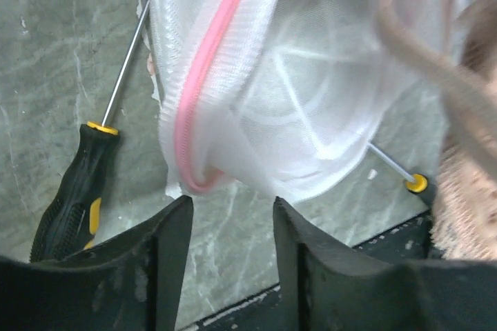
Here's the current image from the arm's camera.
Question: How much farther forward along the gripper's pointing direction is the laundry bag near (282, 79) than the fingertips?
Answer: 8.0 cm

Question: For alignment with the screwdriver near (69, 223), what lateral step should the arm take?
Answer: left: 7.5 cm

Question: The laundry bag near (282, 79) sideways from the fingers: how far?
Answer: right: 2.9 cm

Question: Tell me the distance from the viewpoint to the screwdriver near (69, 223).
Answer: 13.7 cm

